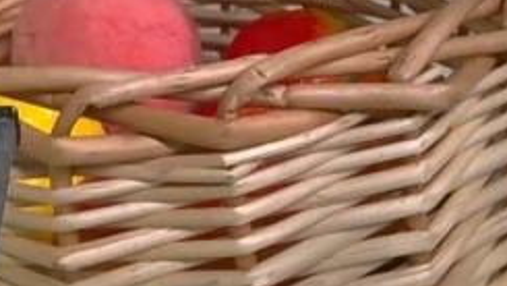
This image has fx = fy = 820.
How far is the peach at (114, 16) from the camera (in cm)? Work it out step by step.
True span ≈ 5.7 cm
Endpoints: (19, 13), (191, 19)
Span in the image = √((191 - 19)² + (19 - 13)²) = 172 px
Distance = focal length · true span / span in the image = 820 · 5.7 / 172 = 27.2 cm
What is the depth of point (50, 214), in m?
0.135
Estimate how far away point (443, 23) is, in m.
0.150
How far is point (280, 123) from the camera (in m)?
0.133
